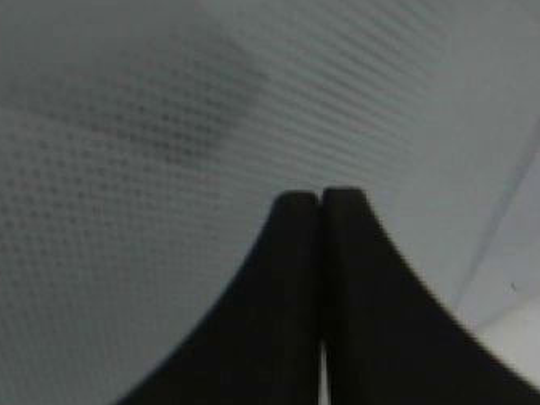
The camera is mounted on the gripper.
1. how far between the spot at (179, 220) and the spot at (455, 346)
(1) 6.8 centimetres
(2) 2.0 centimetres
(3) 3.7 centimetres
(1)
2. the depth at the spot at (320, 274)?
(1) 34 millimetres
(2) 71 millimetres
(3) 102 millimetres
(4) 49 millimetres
(3)
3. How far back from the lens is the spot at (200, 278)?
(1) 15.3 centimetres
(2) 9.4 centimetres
(1)
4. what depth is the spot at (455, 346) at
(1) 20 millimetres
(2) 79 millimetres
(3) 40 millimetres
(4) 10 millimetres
(2)
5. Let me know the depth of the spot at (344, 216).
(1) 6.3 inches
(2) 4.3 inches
(2)
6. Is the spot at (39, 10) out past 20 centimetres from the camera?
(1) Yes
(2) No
(2)
